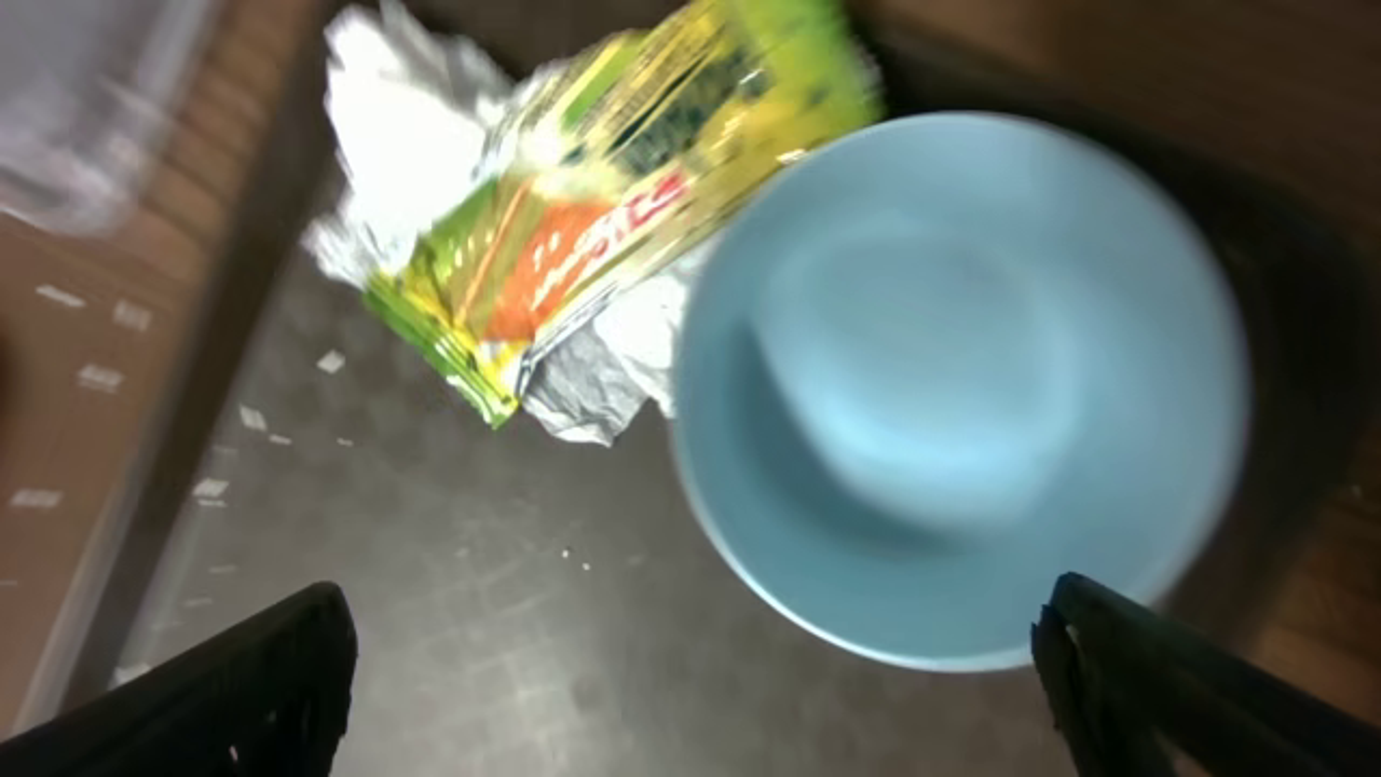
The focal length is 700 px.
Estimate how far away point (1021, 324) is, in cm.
19.1
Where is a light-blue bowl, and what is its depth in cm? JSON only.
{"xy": [965, 378], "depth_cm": 19.5}
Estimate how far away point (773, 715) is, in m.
0.203
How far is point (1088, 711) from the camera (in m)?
0.084
